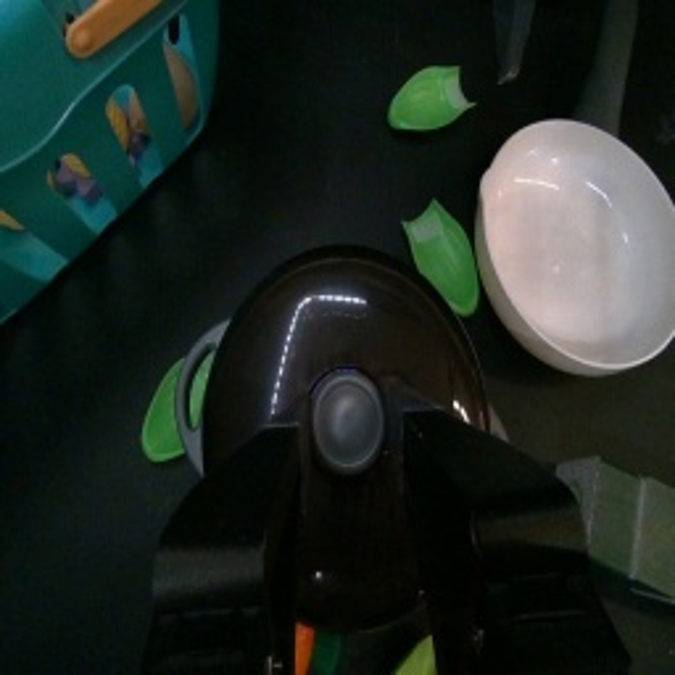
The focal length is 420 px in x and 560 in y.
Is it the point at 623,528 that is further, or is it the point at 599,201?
the point at 599,201

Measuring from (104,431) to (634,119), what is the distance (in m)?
0.356

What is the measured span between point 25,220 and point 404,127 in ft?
0.664

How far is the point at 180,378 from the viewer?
172mm

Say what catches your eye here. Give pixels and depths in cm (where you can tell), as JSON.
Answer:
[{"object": "grey pot", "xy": [183, 396], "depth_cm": 17.2}, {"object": "black domed pot lid", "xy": [370, 312]}]

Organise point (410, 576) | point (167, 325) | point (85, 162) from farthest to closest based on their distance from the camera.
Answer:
point (167, 325), point (85, 162), point (410, 576)

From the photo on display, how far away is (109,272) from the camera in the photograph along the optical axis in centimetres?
23.1

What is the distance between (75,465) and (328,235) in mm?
163

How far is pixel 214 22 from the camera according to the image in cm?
21.0

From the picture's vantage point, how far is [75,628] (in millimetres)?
196

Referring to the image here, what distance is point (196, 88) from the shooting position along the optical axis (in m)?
0.230

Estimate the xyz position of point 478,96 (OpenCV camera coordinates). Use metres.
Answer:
(0.092, -0.121, 0.272)

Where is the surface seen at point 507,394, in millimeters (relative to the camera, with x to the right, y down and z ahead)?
(95, 23, 231)

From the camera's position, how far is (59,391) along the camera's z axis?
0.217 meters

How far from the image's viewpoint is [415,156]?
0.849 feet

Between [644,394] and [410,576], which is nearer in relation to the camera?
[410,576]

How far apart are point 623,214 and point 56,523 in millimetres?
337

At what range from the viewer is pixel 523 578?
0.235ft
